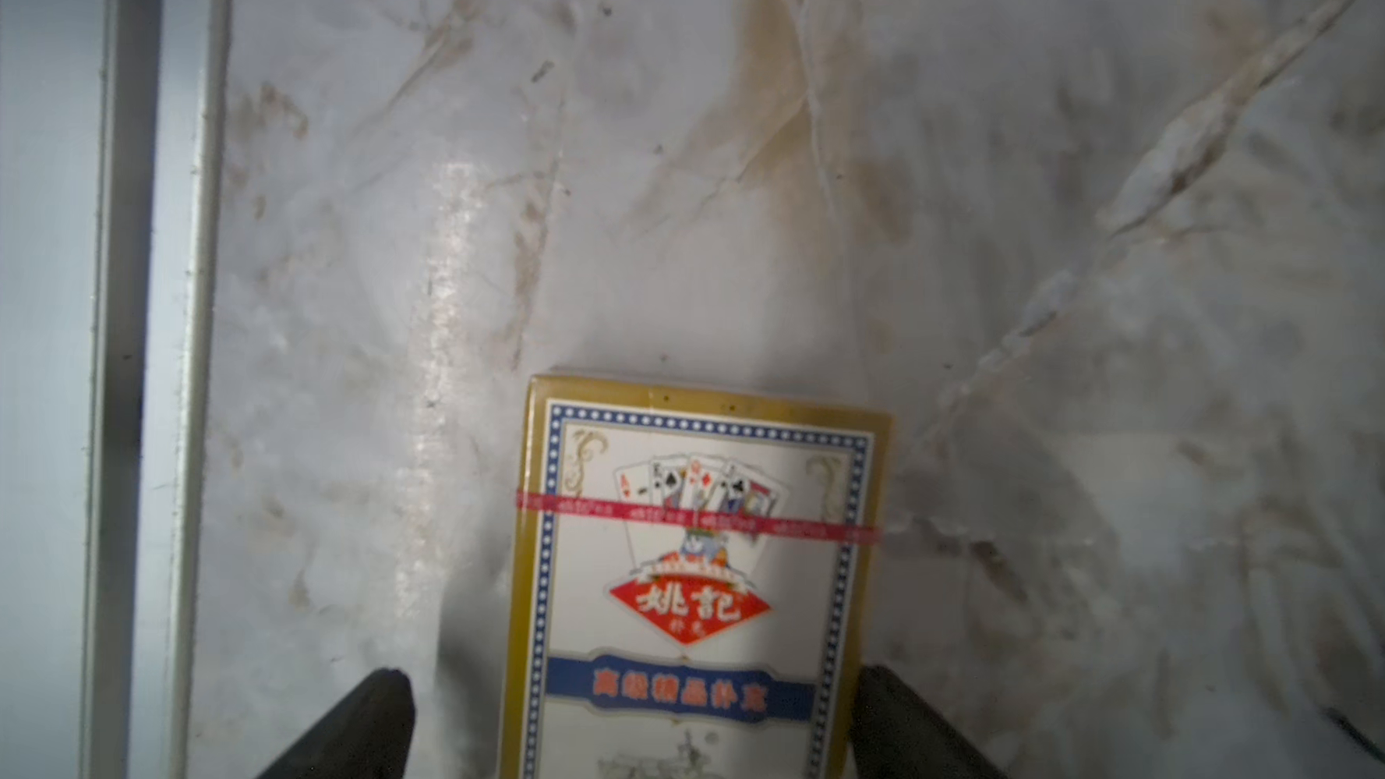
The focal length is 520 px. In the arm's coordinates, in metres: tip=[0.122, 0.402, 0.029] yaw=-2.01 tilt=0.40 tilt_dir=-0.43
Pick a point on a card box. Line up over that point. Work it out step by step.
Card box: pixel (694, 578)
Spot straight below the gripper: (636, 693)
Gap right in the image ≈ 0.009 m
Gap up in the image ≈ 0.023 m
Image right, in the arm's axes = (cos(yaw), sin(yaw)) = (cos(-2.01), sin(-2.01)) = (-0.425, -0.905)
Image up, in the arm's axes = (-sin(yaw), cos(yaw)) = (0.905, -0.425)
Move = gap right × image right + gap up × image up = 0.009 × (-0.425, -0.905) + 0.023 × (0.905, -0.425) = (0.017, -0.018) m
Goal = tip + move = (0.122, 0.402) + (0.017, -0.018) = (0.139, 0.384) m
Length of the move = √(0.017² + (-0.018)²) = 0.025 m
Lined up before moving (within 0.02 m)? 0.025 ≥ 0.02, so no
